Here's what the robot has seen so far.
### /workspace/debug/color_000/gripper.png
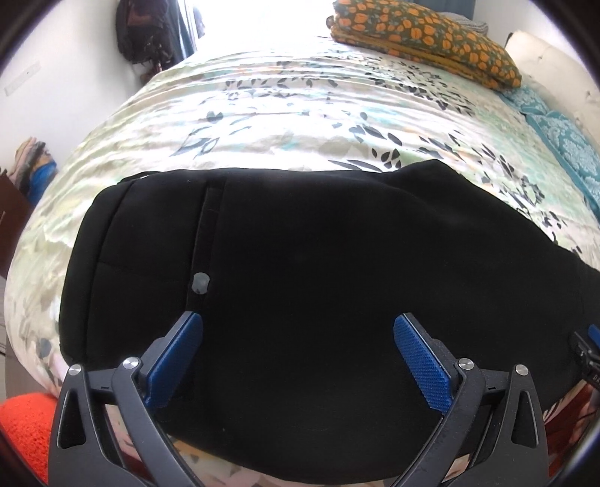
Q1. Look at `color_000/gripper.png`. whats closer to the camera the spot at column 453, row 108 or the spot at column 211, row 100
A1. the spot at column 211, row 100

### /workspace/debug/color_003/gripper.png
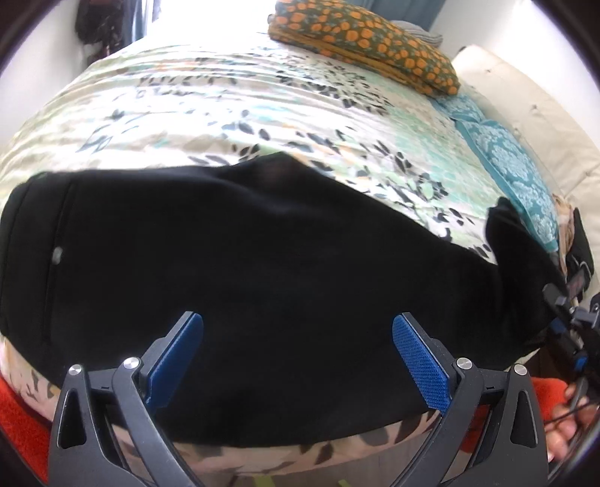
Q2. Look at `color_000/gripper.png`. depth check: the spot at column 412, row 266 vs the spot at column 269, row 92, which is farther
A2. the spot at column 269, row 92

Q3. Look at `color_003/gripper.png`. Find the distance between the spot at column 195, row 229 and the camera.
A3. 16.1 centimeters

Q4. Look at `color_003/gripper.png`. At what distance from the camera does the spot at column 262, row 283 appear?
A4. 16.4 centimeters

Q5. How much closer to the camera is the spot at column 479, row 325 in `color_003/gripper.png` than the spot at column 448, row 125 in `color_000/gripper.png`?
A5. 10.1 centimeters

